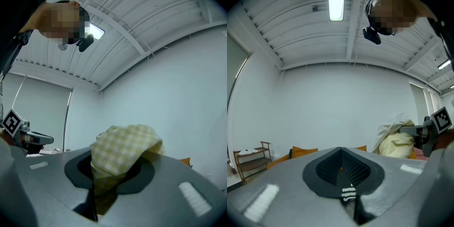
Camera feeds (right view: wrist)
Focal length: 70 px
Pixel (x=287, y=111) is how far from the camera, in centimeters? 126.5 cm
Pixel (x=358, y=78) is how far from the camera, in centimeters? 142.6 cm
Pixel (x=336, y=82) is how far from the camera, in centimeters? 139.3 cm
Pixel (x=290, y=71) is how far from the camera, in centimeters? 144.9 cm
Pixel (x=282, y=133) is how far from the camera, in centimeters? 117.9 cm
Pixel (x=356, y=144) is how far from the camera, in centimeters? 117.5 cm
